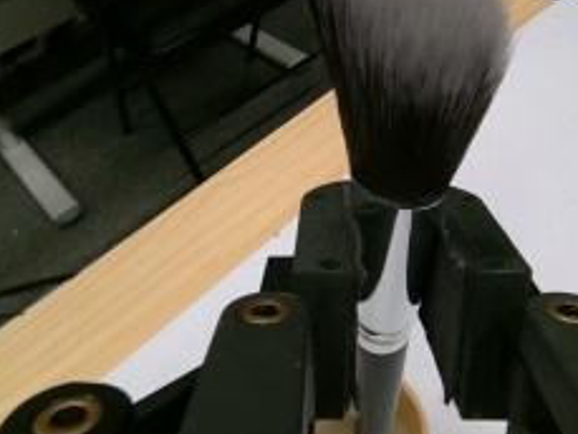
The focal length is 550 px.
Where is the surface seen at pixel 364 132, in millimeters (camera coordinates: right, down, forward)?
(12, -13, 83)

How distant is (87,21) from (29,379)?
1.733m

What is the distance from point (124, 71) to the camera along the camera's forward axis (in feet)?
5.474

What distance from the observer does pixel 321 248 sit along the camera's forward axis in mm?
86

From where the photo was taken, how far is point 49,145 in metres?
1.565

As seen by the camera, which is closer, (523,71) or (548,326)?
(548,326)

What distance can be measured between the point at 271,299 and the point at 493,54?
4.6 centimetres

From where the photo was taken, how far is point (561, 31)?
46.1 centimetres

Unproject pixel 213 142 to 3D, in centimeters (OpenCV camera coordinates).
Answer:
(-18.8, -18.9, 143.4)

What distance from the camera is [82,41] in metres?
1.893

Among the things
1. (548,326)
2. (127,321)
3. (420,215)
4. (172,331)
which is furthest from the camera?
(127,321)

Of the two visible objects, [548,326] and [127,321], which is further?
[127,321]

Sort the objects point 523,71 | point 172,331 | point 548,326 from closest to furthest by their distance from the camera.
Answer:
point 548,326 < point 172,331 < point 523,71

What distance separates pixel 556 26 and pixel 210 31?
73.4 cm

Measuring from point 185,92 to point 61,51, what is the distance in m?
0.551

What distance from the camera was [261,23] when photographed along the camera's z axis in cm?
176.4

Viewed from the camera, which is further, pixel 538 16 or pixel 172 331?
pixel 538 16

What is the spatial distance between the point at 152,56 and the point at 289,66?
0.611 metres

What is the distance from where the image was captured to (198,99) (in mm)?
1563

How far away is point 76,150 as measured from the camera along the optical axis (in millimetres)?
1529

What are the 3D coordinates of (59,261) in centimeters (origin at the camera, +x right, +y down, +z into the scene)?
(-50.9, 10.0, 128.7)

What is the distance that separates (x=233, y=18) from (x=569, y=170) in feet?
2.807

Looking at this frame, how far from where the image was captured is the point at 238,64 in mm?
1636
